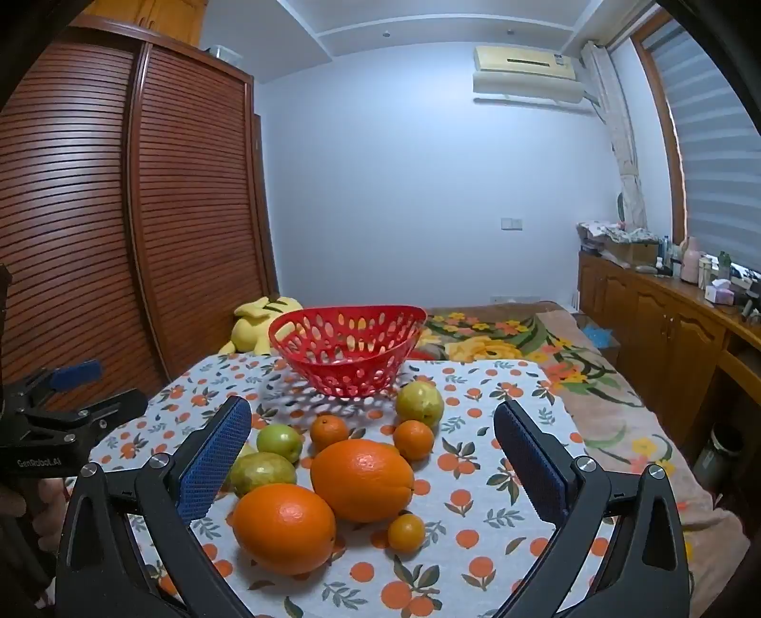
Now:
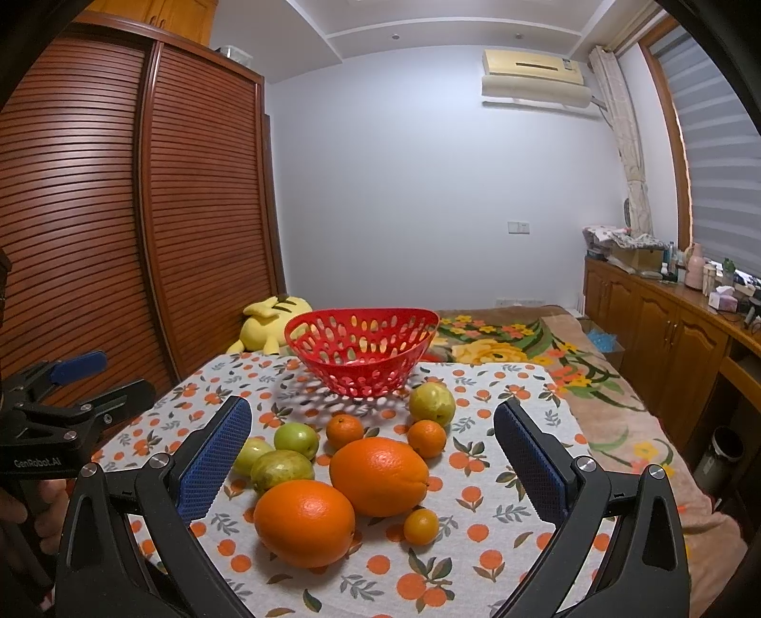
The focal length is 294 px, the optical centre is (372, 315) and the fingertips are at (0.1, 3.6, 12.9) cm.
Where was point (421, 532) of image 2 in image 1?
[406, 538]
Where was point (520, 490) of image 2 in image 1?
[512, 493]
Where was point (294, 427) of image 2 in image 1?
[277, 428]
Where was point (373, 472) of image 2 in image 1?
[352, 476]
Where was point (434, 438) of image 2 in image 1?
[421, 439]
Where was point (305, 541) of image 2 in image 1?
[283, 547]
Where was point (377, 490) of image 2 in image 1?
[357, 495]
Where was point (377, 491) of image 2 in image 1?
[357, 496]
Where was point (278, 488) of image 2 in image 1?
[256, 492]
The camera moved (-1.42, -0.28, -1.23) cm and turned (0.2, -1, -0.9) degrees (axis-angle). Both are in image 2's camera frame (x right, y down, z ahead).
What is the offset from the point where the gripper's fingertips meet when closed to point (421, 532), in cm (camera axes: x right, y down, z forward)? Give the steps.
In image 1: (406, 538)
Lens distortion: too large to triangulate
Depth ≈ 19.8 cm
Right of the camera ≈ 4.2 cm
Down from the camera ≈ 18.6 cm
From the fingertips = (right, down, depth) - fingertips = (4.2, 18.6, 19.8) - (0.1, 3.6, 12.9) = (4.1, 15.0, 6.9) cm
If I closed now, would that point be between the fingertips? no
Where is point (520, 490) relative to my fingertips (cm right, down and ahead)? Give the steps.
In image 1: (512, 493)
Lens distortion: too large to triangulate
Depth ≈ 24.2 cm
Right of the camera ≈ 15.7 cm
Down from the camera ≈ 18.7 cm
From the fingertips = (right, down, depth) - fingertips = (15.7, 18.7, 24.2) - (0.1, 3.6, 12.9) = (15.6, 15.1, 11.3) cm
If I closed now, would that point be between the fingertips? no
